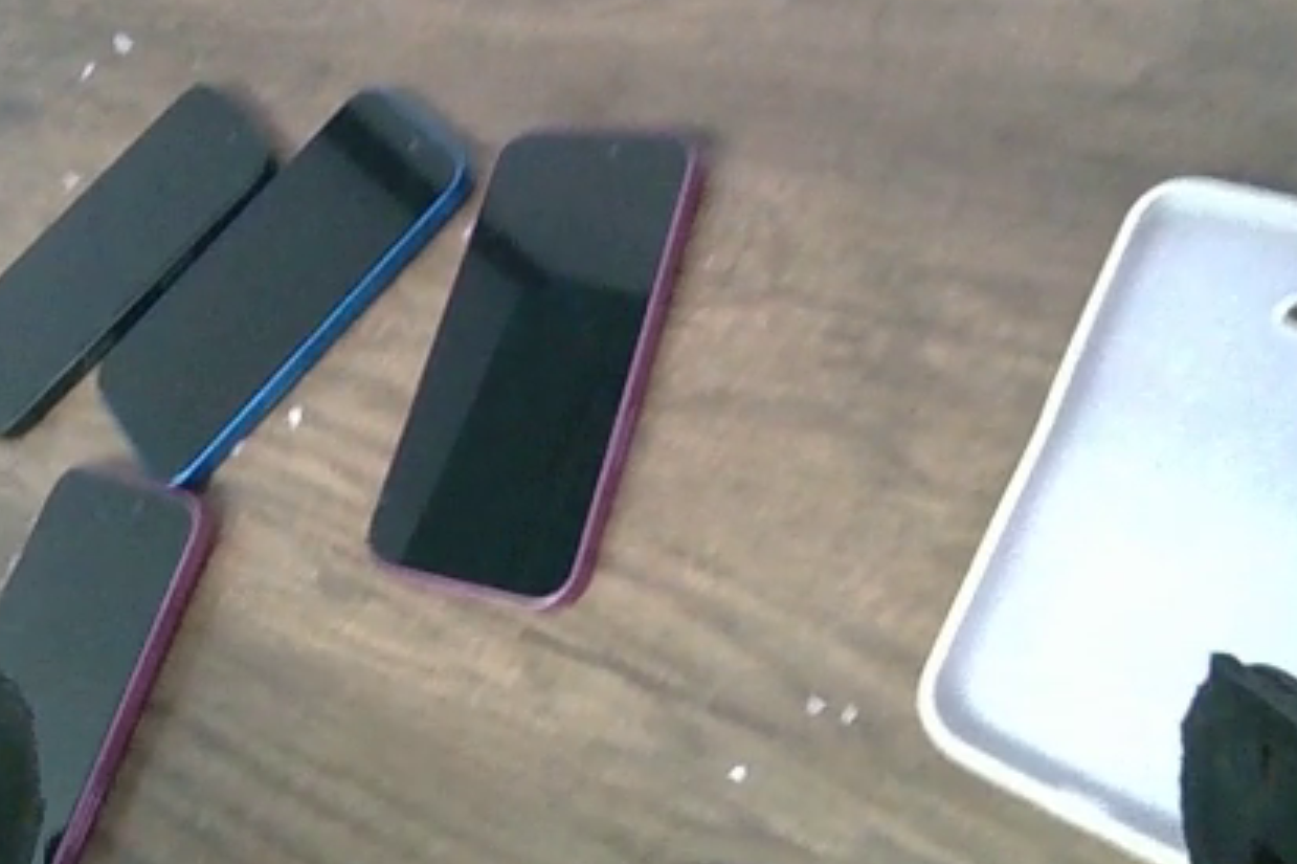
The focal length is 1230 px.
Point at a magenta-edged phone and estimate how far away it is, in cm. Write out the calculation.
Position in the image: (538, 362)
Edge pixels: (468, 586), (609, 133)
Apparent size = √((609 − 468)² + (586 − 133)²) = 474 px
True size ≈ 14.5 cm
Depth = focal length × true size ÷ apparent size = 1230 × 14.5 ÷ 474 = 37.6 cm
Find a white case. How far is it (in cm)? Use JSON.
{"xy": [1194, 501], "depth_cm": 27.4}
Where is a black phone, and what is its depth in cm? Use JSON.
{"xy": [111, 256], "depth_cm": 45.8}
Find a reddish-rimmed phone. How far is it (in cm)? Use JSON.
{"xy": [98, 642], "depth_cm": 38.2}
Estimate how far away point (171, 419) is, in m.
0.41
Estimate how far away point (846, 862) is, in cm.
27.3
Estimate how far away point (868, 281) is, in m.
0.34
